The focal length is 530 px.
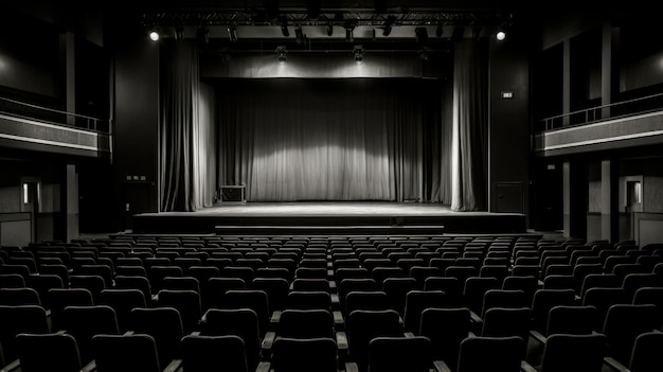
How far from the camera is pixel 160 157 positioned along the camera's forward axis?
56.6 feet

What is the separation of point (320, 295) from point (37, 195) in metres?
15.0

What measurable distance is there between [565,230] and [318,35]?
9901mm

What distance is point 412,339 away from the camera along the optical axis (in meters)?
2.96

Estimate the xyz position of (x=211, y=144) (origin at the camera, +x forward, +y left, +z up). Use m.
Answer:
(21.28, 4.85, 1.67)

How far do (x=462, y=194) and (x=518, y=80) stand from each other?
13.3 feet

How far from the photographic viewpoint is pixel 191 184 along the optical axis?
17.7 metres

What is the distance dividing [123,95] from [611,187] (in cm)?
1493

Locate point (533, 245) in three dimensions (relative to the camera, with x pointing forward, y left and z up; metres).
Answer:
(9.09, -3.48, -1.02)

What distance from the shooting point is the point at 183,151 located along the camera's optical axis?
17672 mm

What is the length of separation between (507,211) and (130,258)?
12.8m

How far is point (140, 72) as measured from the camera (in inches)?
666

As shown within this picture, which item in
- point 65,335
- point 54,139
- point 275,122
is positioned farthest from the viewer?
point 275,122

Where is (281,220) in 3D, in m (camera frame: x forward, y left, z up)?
(14.17, 1.35, -0.94)

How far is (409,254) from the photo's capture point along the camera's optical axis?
733cm

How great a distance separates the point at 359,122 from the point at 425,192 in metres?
4.13

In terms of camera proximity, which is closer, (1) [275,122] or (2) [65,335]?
(2) [65,335]

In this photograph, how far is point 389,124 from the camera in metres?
22.8

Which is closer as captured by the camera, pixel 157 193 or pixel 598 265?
pixel 598 265

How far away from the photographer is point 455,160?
17.8m

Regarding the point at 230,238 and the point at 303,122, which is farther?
the point at 303,122

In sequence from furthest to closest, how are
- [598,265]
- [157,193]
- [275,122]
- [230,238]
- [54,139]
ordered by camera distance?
[275,122] > [157,193] > [54,139] > [230,238] > [598,265]

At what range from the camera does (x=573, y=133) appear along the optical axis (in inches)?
590
